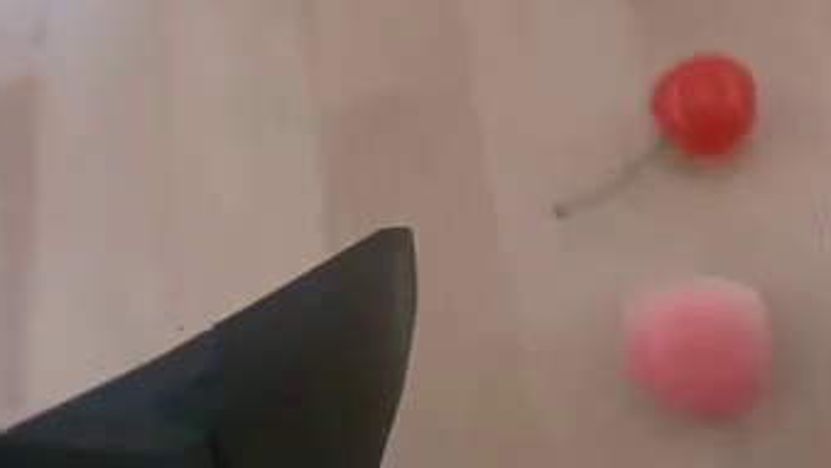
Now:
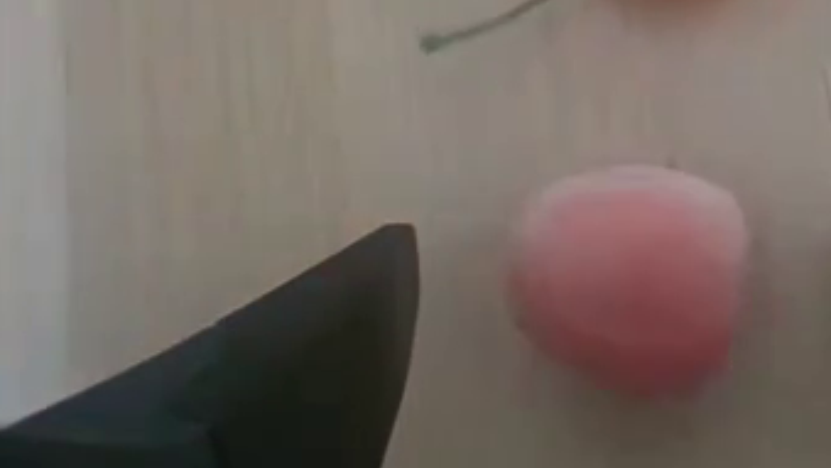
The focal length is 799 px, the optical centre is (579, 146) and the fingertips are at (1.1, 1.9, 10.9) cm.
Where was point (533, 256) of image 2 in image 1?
[636, 335]
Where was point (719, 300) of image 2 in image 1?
[756, 356]
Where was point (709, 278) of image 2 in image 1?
[748, 344]
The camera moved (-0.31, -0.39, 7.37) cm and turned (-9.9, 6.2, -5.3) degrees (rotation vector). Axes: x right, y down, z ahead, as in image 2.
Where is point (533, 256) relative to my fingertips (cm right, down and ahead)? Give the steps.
In image 1: (636, 335)
Lens distortion: small
With the camera's turn undone = (636, 335) rotated by (9.9, -6.2, 5.3) degrees = (538, 194)
Disparity in y = 194 - 256 = -62 px
Pixels from centre = 194 - 146 = 48 px
Depth = (focal length · move down - pixels from centre · move ahead) / disparity = (799 · (-0.39) - 48 · 7.37) / (-62) = (-311.61 - 353.76) / (-62) = -665.37 / (-62) = 10.7 cm
Right of the camera = (x - centre x) · depth / focal length = (533 - 579) · 10.7 / 799 = -0.6 cm
Down from the camera = (y - centre y) · depth / focal length = (256 - 146) · 10.7 / 799 = 1.5 cm
Offset = (right, down, depth) - fingertips = (-0.6, 1.5, 10.7) - (1.1, 1.9, 10.9) = (-1.7, -0.4, -0.2) cm
Between the fingers? yes
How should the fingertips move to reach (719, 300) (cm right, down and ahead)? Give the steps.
In image 1: (756, 356)
Lens distortion: small
With the camera's turn undone = (756, 356) rotated by (9.9, -6.2, 5.3) degrees = (650, 222)
Disparity in y = 222 - 300 = -78 px
Pixels from centre = 222 - 146 = 76 px
Depth = (focal length · move down - pixels from centre · move ahead) / disparity = (799 · (-0.39) - 76 · 7.37) / (-78) = (-311.61 - 560.12) / (-78) = -871.73 / (-78) = 11.2 cm
Right of the camera = (x - centre x) · depth / focal length = (719 - 579) · 11.2 / 799 = 2.0 cm
Down from the camera = (y - centre y) · depth / focal length = (300 - 146) · 11.2 / 799 = 2.2 cm
Offset = (right, down, depth) - fingertips = (2.0, 2.2, 11.2) - (1.1, 1.9, 10.9) = (0.9, 0.3, 0.3) cm
Between the fingers? yes
